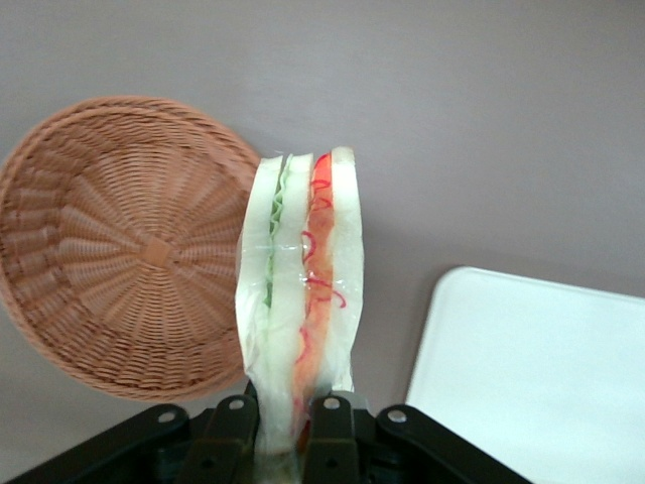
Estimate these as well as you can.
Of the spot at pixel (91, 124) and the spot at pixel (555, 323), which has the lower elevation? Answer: The spot at pixel (555, 323)
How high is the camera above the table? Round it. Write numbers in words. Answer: Forty centimetres
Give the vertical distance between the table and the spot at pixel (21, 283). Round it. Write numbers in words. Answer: Four centimetres
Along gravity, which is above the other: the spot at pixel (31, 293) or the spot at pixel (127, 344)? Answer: The spot at pixel (31, 293)
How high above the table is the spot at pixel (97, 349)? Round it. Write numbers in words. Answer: Three centimetres
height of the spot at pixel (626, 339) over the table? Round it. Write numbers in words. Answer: Zero centimetres
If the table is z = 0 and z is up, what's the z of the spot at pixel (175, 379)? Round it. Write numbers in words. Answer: Four centimetres
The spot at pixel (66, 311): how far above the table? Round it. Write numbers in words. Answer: Two centimetres
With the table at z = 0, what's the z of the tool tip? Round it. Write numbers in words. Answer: Twenty-six centimetres
